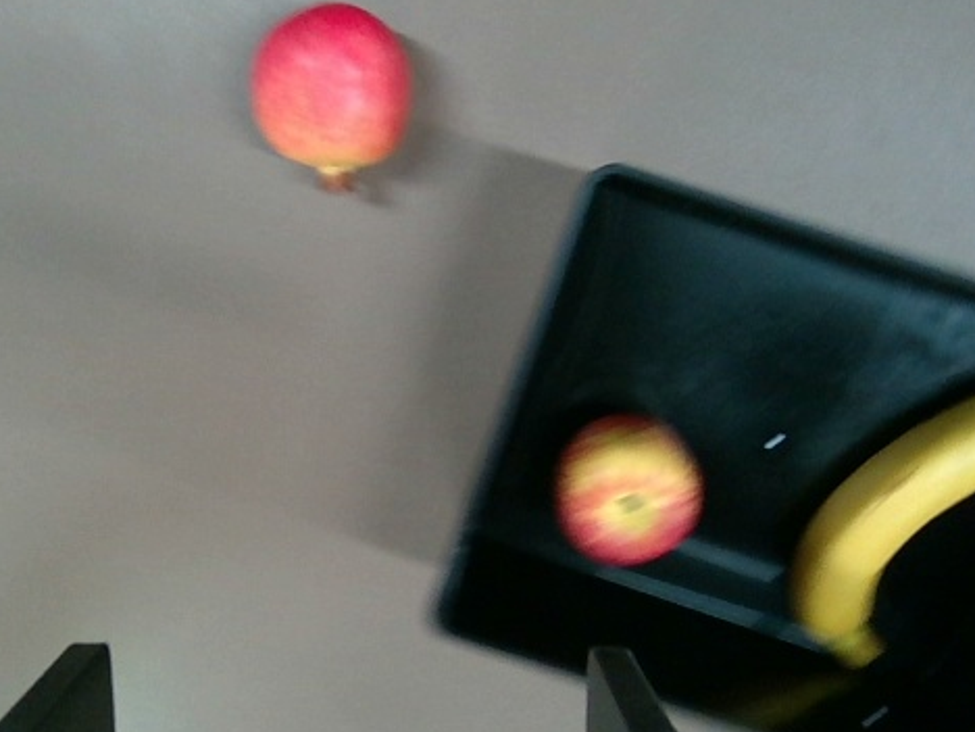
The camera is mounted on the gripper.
**Considering only width, is the apple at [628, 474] narrow enough to pass between fingers opened to 13 centimetres? Write 1 for yes and 0 for no.**
1

**Which way, left or right, should the banana be dragged across the image to reach the apple?**
left

